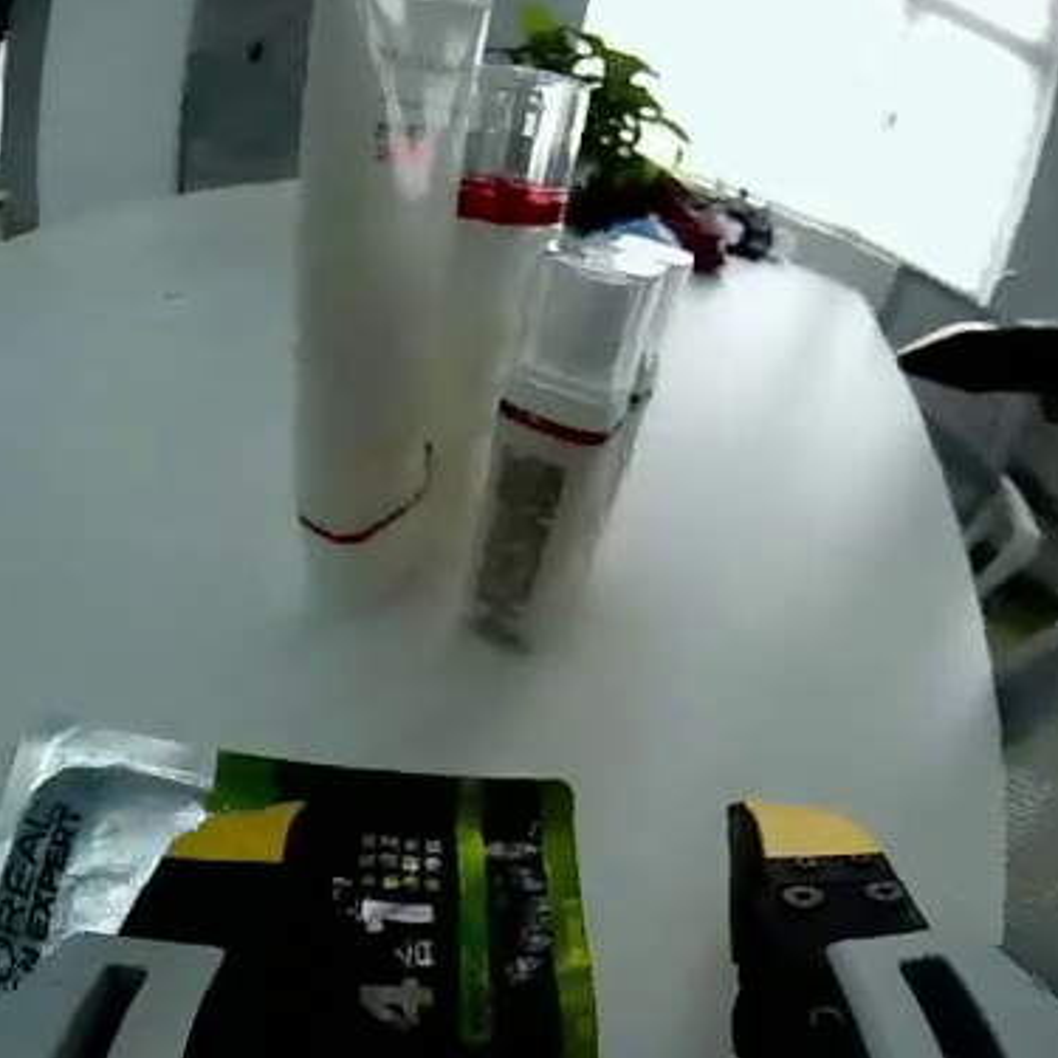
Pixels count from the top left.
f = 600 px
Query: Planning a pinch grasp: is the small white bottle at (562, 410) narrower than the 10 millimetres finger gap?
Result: No
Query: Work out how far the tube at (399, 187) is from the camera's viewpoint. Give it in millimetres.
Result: 109
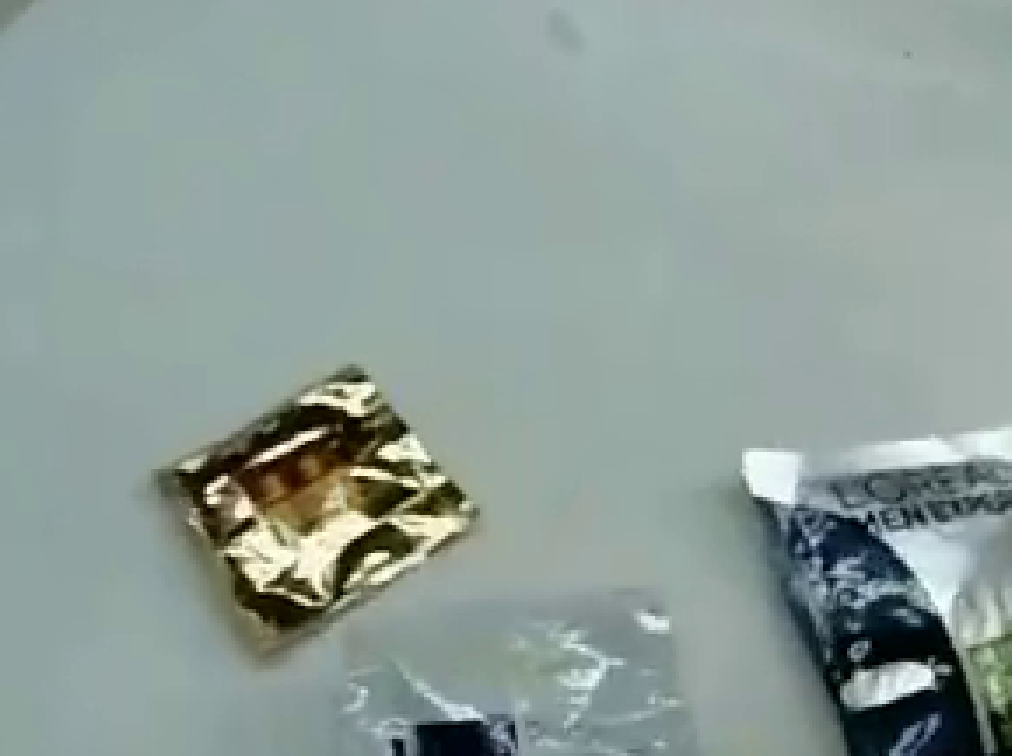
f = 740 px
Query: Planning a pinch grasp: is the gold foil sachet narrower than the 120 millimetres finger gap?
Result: Yes
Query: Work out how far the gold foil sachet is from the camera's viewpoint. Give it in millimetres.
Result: 175
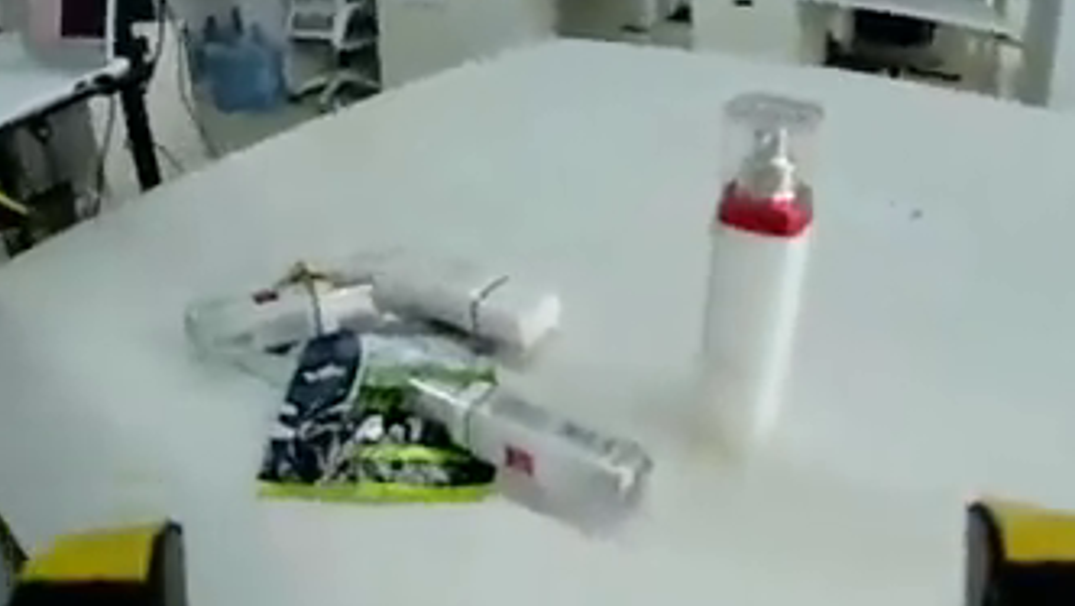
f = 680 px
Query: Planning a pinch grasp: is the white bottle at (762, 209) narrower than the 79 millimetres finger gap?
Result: Yes
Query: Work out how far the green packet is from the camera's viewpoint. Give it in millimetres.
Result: 308
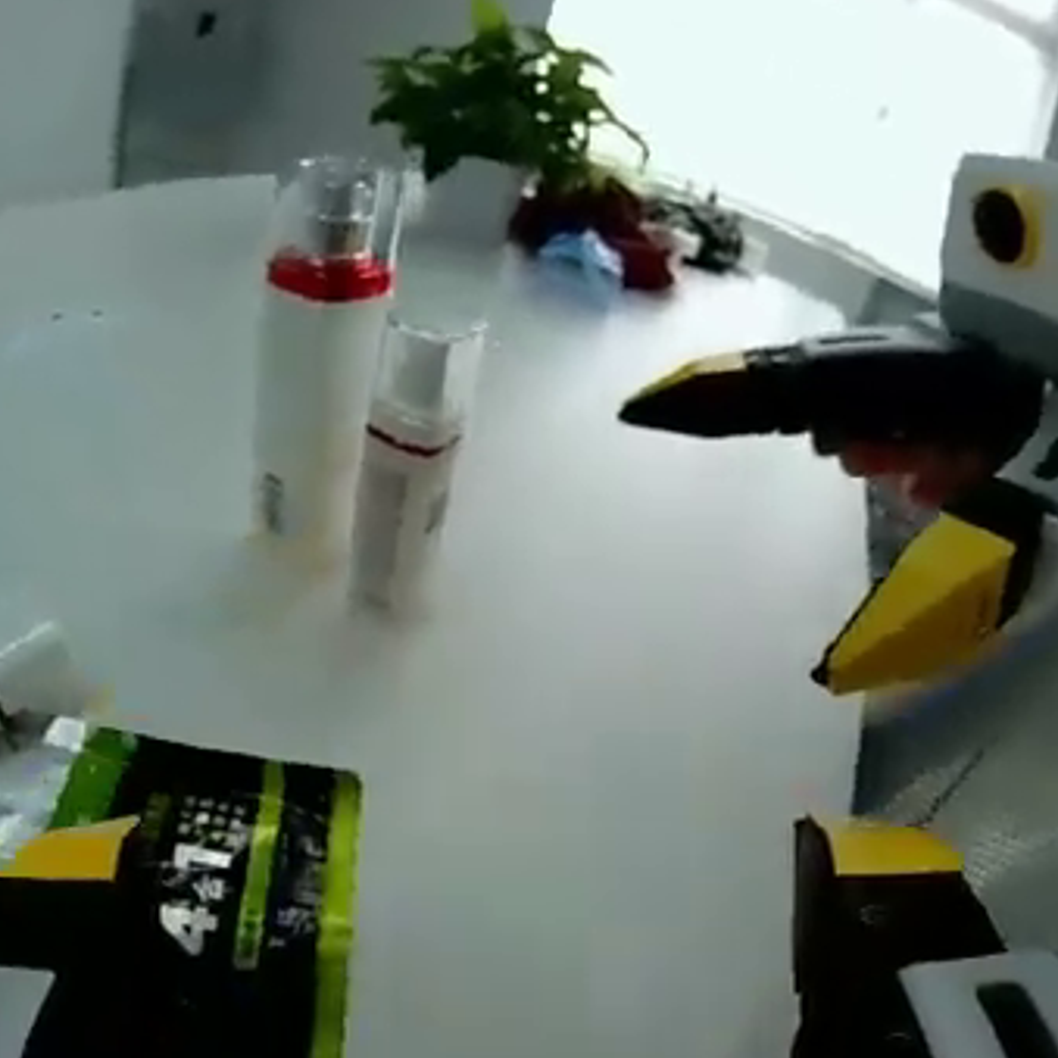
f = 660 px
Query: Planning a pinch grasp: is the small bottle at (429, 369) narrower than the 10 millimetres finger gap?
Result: No
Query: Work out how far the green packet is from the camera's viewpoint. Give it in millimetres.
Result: 177
